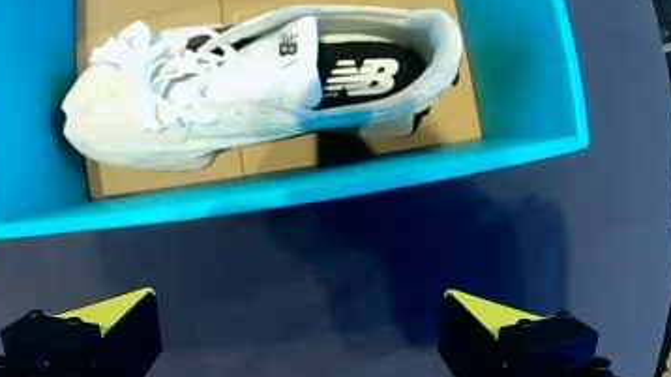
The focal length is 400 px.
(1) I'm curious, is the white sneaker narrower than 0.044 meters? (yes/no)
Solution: No
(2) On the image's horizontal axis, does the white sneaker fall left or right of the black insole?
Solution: left
